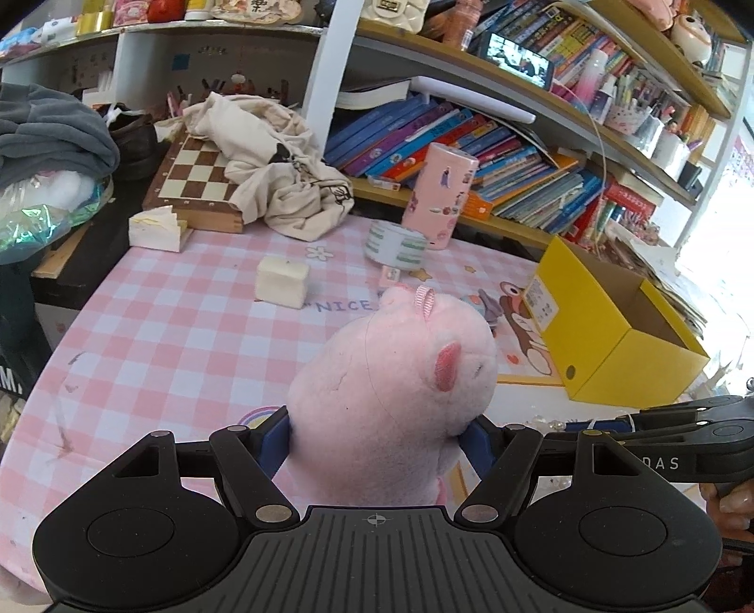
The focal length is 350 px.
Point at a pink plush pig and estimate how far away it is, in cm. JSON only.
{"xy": [381, 407], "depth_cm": 10.8}
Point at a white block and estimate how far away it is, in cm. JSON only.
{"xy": [281, 279], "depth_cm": 34.3}
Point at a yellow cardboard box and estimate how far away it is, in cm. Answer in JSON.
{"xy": [618, 345], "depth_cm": 31.7}
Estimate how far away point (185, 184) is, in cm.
39.9
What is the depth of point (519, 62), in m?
0.471
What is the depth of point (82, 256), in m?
0.305
